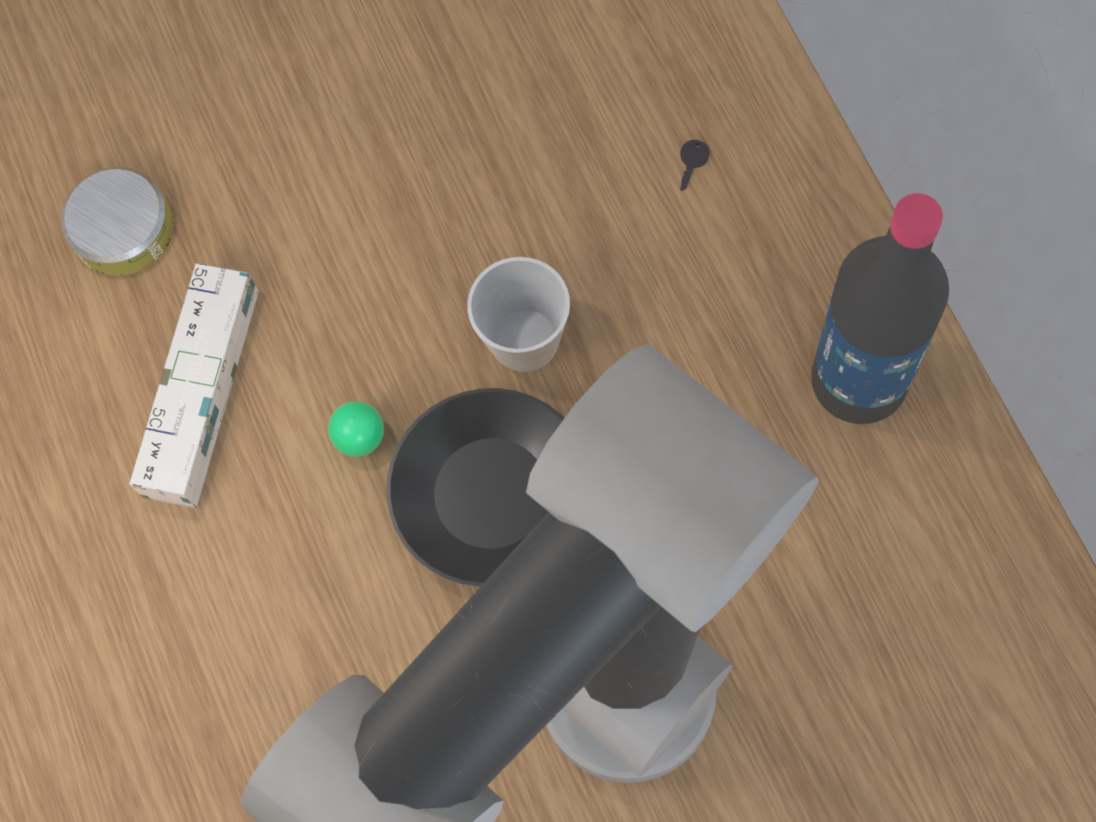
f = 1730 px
How far do you reckon the ball seen at (355, 428) is from the key seen at (692, 158) (feet)? Number only.
1.2
Now determine: the bottle seen at (882, 316) or the key seen at (692, 158), which is farther from the camera?
key
Depth estimate for the ball seen at (355, 428), please. I need it in feet. Number only.
4.3
